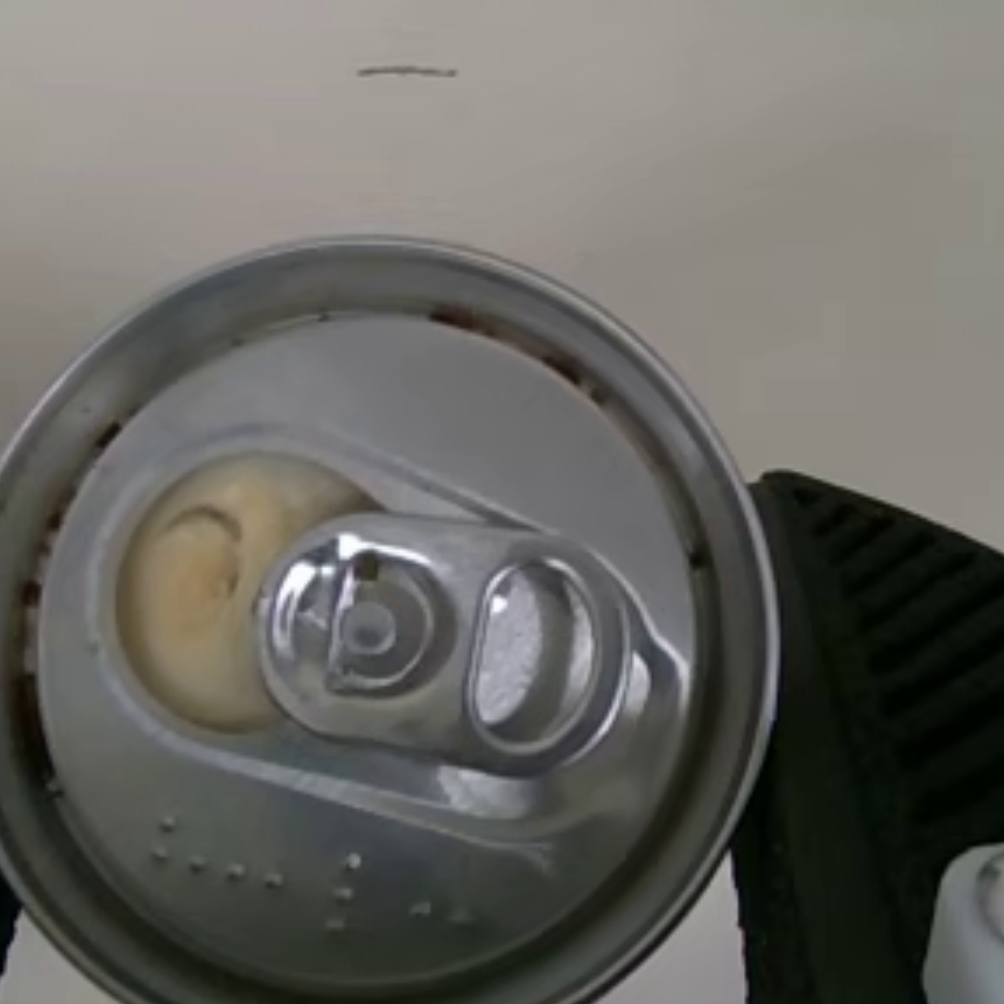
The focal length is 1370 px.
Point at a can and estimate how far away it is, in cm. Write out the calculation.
Pixel: (358, 638)
Edges: (66, 955), (660, 361)
Apparent span = sqrt((660 - 66)**2 + (955 - 361)**2) = 840 px
Physical span ~ 6.0 cm
Depth = focal length * physical span / apparent span = 1370 * 6.0 / 840 = 9.8 cm
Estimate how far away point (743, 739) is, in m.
0.096
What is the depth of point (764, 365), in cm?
30.0
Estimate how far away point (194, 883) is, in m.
0.094
